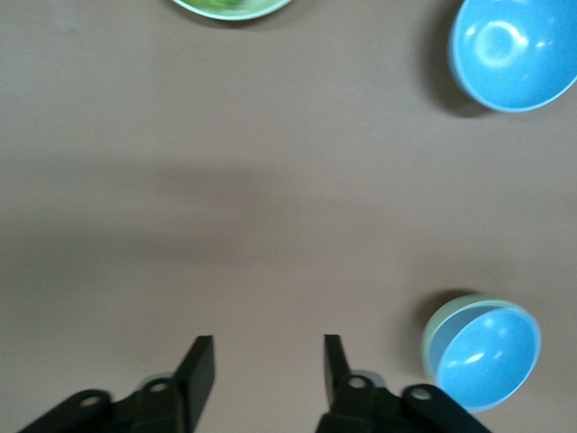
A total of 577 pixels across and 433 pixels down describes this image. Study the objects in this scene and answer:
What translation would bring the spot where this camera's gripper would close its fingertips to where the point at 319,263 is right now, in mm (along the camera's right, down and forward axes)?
(45, -8, 270)

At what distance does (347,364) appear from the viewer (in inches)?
5.15

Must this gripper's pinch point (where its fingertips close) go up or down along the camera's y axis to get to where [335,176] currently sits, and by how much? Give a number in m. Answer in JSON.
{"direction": "up", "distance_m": 0.113}

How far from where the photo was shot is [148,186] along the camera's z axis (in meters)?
0.405

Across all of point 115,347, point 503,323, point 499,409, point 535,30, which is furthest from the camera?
point 499,409

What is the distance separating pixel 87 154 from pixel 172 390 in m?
0.366

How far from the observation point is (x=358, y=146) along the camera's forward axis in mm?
397

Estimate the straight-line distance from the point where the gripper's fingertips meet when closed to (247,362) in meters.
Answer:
0.335

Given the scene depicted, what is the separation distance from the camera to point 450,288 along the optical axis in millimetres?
445

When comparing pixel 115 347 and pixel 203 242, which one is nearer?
pixel 203 242

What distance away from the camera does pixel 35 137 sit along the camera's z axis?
38.8 cm

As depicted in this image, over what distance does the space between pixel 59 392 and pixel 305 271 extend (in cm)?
38.3

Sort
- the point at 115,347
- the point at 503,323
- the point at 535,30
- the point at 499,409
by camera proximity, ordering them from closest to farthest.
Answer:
the point at 535,30 → the point at 503,323 → the point at 115,347 → the point at 499,409

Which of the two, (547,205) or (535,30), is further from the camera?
(547,205)

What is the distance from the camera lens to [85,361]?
465mm

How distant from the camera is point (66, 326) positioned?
1.479 feet

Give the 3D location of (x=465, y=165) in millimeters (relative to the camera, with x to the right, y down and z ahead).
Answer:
(203, -64, 405)

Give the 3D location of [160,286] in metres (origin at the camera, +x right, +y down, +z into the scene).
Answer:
(-0.164, 0.083, 0.438)

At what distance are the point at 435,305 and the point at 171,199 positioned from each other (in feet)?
1.171

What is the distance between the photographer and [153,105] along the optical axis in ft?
1.252

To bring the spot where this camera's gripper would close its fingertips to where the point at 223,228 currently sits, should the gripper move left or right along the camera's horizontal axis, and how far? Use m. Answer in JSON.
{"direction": "left", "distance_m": 0.072}

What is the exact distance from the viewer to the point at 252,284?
1.443ft

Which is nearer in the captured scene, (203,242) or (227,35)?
(227,35)

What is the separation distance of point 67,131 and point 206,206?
17.3cm

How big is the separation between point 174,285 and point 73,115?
22.5 centimetres

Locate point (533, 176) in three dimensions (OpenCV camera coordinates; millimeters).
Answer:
(286, -52, 409)

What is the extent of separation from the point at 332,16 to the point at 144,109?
8.83 inches
